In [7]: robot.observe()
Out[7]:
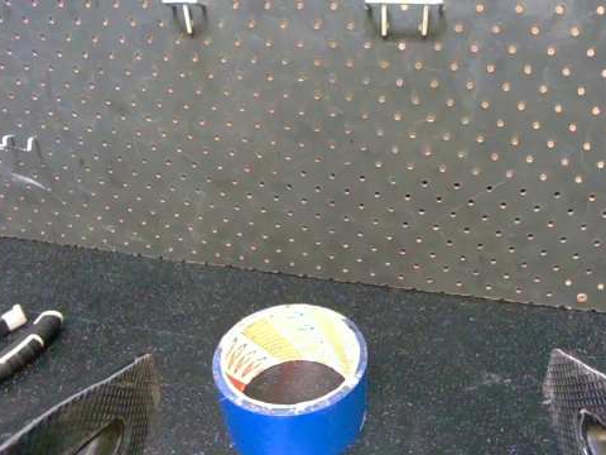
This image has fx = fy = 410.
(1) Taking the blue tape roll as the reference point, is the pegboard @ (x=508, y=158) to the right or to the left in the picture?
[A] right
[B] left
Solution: [A] right
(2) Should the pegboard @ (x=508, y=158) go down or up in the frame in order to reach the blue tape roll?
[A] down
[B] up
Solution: [A] down
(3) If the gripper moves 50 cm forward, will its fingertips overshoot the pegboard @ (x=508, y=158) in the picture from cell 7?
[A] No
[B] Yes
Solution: [B] Yes
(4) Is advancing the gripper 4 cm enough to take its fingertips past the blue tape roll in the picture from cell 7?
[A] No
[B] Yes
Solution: [A] No
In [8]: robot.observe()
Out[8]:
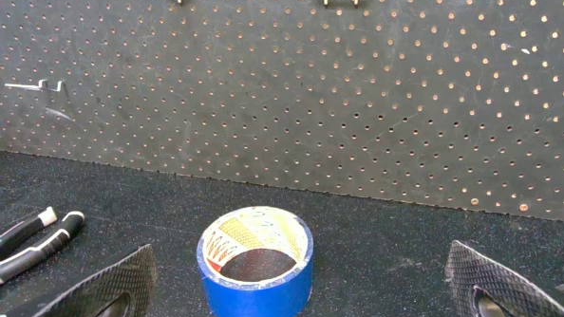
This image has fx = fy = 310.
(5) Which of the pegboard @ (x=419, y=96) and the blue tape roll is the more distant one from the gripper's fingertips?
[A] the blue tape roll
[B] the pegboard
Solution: [B] the pegboard
